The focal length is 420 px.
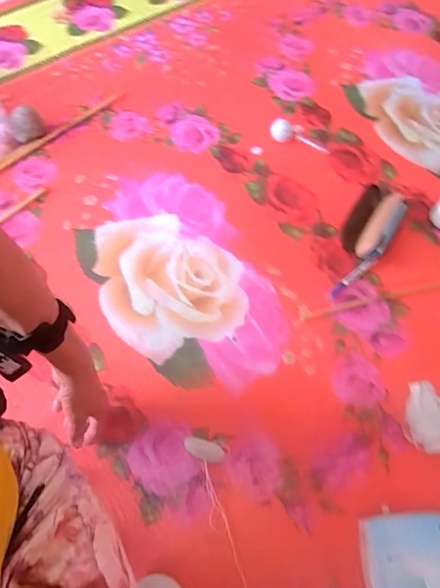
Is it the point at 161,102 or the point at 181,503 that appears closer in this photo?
the point at 181,503

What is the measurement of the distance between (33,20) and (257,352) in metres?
1.02

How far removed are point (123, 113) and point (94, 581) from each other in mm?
887

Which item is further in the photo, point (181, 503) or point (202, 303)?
point (202, 303)

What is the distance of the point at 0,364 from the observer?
45.6 centimetres

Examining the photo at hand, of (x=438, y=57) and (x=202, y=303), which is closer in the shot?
(x=202, y=303)

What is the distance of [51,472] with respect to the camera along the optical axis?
1.136ft

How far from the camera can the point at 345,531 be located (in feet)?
1.82

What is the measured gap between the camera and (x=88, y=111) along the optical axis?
934mm

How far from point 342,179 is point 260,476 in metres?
0.59

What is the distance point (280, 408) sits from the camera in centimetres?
64.4

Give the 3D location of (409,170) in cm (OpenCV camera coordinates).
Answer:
(39.9, -25.9, 88.2)

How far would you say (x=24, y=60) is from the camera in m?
1.02

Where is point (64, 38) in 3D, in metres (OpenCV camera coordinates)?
(-0.375, -0.615, 1.059)

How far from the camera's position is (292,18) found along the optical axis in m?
1.11

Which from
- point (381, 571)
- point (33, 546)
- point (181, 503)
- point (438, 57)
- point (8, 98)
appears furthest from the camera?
point (438, 57)

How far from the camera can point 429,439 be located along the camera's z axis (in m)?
0.59

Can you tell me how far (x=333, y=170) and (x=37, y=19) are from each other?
836 millimetres

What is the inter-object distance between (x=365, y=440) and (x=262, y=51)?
0.92 metres

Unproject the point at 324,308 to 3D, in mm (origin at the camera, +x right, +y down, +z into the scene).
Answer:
(184, 26, 723)

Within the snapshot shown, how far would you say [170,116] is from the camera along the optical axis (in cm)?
93.9

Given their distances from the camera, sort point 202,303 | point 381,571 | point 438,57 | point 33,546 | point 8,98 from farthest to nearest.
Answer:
point 438,57 → point 8,98 → point 202,303 → point 381,571 → point 33,546

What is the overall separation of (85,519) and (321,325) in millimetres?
491
